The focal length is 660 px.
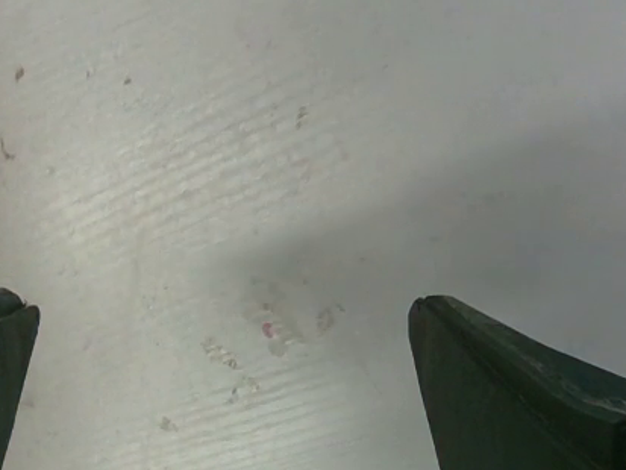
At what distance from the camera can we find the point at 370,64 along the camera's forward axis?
21.9cm

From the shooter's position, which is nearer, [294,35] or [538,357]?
[538,357]

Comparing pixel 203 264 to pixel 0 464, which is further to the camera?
pixel 203 264

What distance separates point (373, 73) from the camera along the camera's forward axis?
0.719 ft

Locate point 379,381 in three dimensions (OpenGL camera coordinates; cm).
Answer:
(2.2, -4.9, -22.7)

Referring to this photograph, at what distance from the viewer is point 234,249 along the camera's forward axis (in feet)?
0.75

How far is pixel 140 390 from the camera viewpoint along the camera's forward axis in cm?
23.4

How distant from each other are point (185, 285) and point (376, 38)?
0.11 meters

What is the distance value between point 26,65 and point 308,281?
128 mm

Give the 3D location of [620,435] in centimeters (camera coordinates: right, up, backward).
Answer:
(3.3, -2.2, -7.6)

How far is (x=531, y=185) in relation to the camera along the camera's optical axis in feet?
0.72

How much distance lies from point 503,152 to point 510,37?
0.119 ft

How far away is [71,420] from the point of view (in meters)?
0.24

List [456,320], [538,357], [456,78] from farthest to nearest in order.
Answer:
[456,78]
[456,320]
[538,357]

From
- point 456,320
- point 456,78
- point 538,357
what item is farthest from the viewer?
point 456,78

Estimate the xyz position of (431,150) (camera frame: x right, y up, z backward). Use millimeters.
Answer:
(38, 27, -220)

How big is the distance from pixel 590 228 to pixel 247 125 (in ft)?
0.38

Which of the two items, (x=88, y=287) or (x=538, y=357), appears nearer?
(x=538, y=357)

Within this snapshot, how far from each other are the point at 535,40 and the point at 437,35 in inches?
1.18

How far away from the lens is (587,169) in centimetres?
21.7

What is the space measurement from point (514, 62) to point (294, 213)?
84 mm

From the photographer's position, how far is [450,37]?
0.22 m

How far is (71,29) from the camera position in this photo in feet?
0.74
